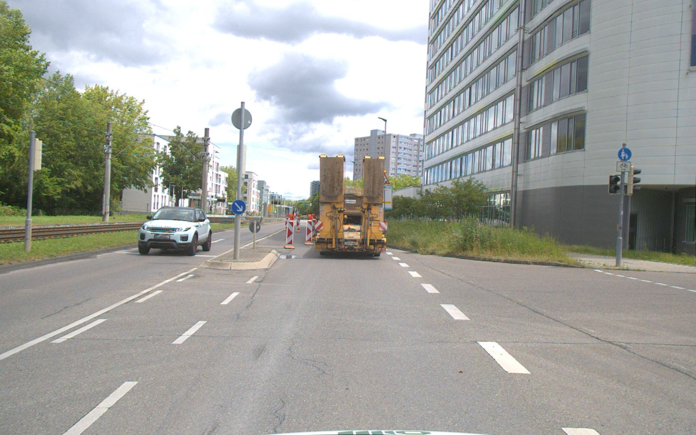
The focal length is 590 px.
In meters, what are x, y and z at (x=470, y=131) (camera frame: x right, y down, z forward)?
(11.67, -7.89, 58.30)

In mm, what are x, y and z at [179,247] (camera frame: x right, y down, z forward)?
(-6042, 1100, 20265)

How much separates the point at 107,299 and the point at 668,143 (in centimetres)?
2932

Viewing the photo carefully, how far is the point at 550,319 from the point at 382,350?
3.67 meters

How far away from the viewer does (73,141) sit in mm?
68886

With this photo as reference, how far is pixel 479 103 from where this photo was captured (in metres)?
55.0

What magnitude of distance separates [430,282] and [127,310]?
7143 mm

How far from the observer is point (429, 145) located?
7777cm

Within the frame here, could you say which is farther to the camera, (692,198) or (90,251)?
(692,198)

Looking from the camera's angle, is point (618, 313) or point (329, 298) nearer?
point (618, 313)

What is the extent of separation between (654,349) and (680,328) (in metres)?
1.81

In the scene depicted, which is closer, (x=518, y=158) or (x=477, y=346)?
(x=477, y=346)

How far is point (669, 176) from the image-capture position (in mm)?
30293

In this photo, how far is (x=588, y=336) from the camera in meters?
7.87

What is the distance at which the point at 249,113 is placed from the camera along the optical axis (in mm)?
17053

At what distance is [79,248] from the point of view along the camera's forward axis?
1897 cm

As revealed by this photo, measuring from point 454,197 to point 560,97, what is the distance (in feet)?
32.8

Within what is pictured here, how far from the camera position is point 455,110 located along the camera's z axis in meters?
65.0

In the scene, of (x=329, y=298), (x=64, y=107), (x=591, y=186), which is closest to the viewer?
(x=329, y=298)

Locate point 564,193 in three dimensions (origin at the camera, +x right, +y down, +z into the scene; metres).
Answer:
(12.85, -1.20, 35.73)

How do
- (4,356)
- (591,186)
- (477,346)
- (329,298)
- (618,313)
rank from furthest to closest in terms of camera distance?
(591,186) > (329,298) > (618,313) > (477,346) > (4,356)

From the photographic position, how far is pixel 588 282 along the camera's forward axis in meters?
14.3

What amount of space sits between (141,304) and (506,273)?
1037 cm
